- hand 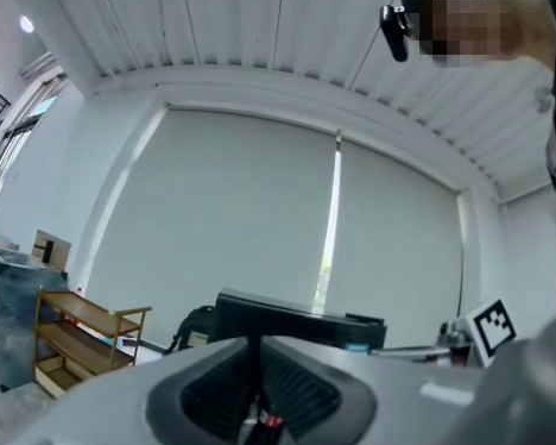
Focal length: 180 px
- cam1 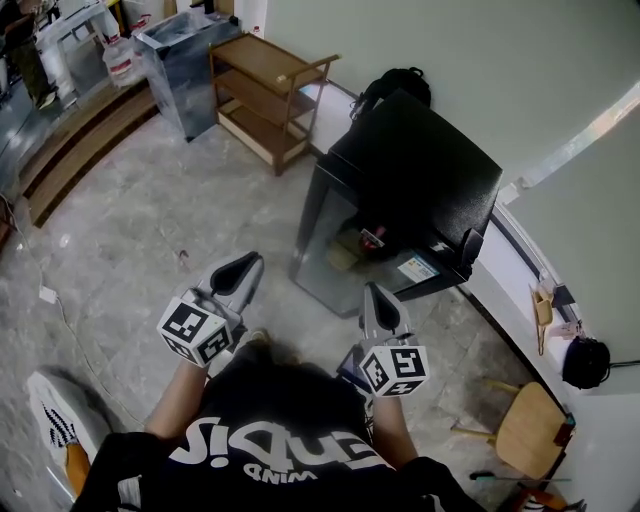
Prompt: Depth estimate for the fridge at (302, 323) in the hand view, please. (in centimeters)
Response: 33 centimetres.

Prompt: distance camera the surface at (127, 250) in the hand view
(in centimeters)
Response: 111 centimetres.

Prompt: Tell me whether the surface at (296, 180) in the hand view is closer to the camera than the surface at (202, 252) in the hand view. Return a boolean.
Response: False

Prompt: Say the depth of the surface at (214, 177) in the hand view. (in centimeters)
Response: 147 centimetres.

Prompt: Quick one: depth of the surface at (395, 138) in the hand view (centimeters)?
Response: 181 centimetres.

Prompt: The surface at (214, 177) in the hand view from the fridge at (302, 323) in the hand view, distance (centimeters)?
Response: 142 centimetres.

